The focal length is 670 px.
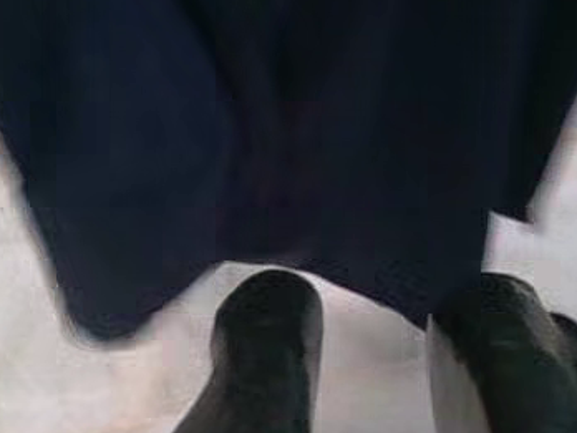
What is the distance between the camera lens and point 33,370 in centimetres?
77.9

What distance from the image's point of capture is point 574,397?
8.8 centimetres

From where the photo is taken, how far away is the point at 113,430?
0.747 metres

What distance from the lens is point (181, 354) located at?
773mm

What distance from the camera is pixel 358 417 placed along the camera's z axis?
73.4 cm

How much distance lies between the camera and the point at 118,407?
75.6 centimetres

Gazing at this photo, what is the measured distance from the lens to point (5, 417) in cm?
76.1

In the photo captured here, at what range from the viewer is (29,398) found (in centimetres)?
76.7

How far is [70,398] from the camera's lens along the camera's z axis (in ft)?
2.504
